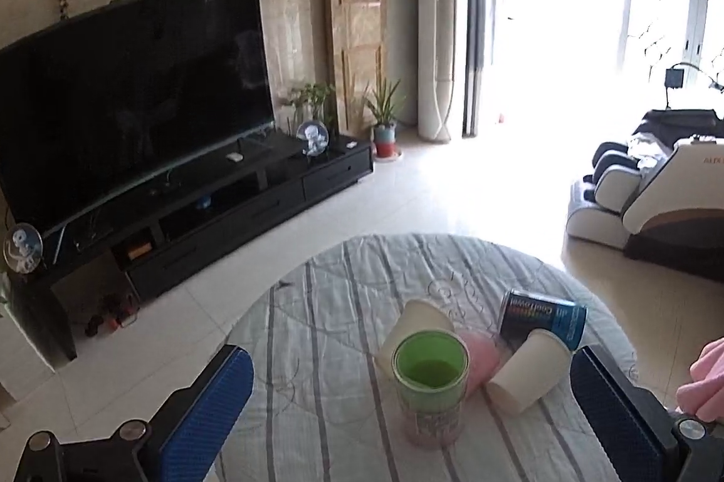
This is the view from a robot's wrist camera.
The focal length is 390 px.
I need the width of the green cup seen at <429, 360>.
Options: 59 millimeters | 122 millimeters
59 millimeters
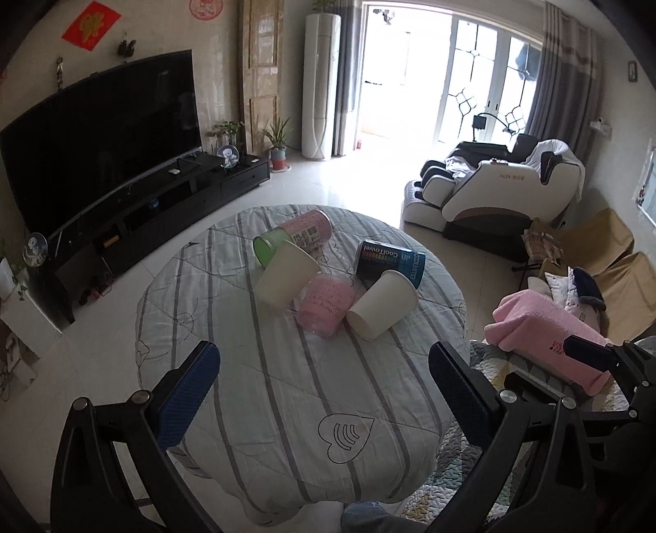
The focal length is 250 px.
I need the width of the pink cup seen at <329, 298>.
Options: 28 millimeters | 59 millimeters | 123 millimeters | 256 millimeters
59 millimeters
